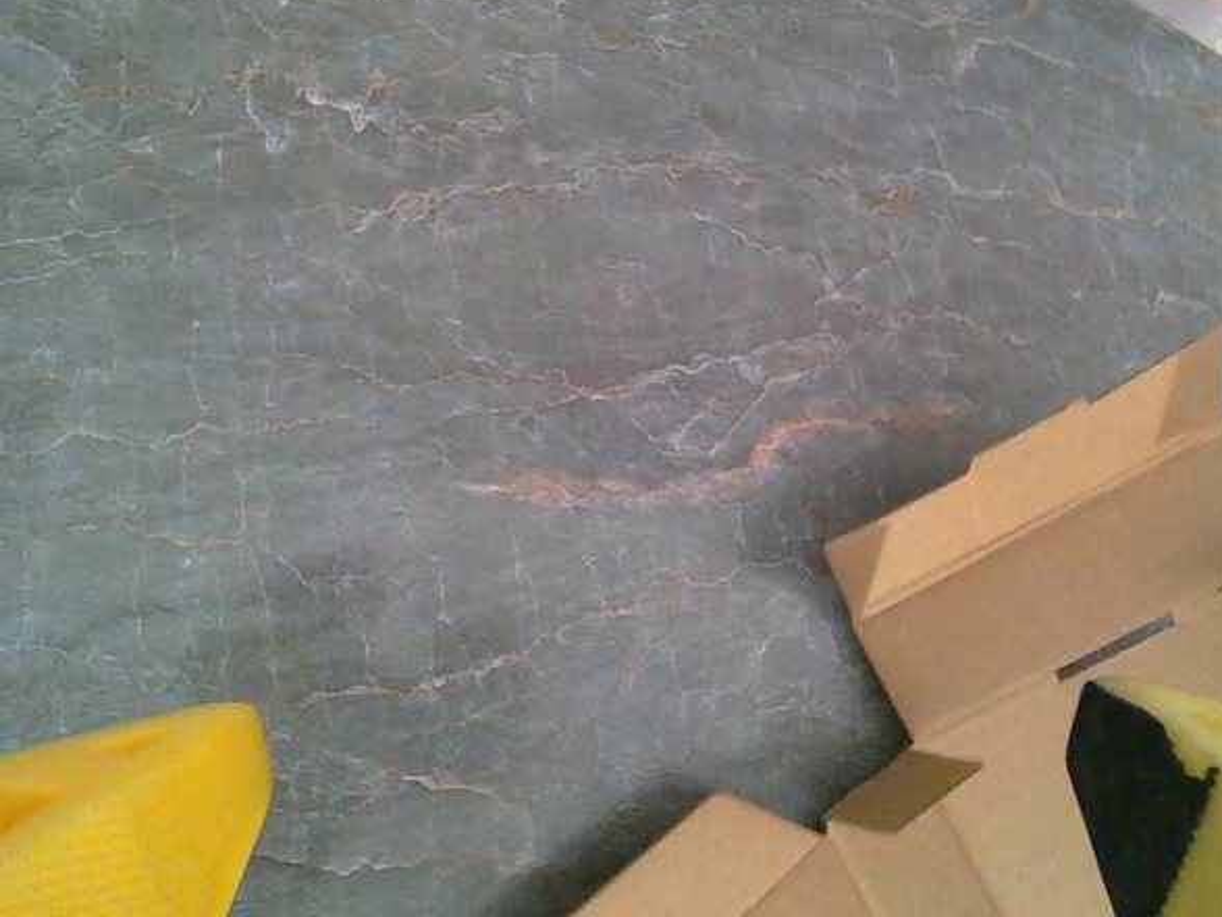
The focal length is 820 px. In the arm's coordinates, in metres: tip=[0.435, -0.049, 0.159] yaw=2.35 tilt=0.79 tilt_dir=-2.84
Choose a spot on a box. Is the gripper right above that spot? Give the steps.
Box: at (1119, 541)
Where the gripper would land: (449, 659)
Offset right in the image ≈ 0.186 m
Offset up in the image ≈ 0.031 m
Image right, in the arm's axes = (cos(yaw), sin(yaw)) = (cos(2.35), sin(2.35)) = (-0.703, 0.711)
Image up, in the arm's axes = (-sin(yaw), cos(yaw)) = (-0.711, -0.703)
Move = offset right × image right + offset up × image up = 0.186 × (-0.703, 0.711) + 0.031 × (-0.711, -0.703) = (-0.153, 0.110) m
Goal = tip + move = (0.435, -0.049) + (-0.153, 0.110) = (0.282, 0.061) m
Length of the move = √((-0.153)² + 0.110²) = 0.188 m
Lined up (within 0.02 m)? 0.188 ≥ 0.02, so no
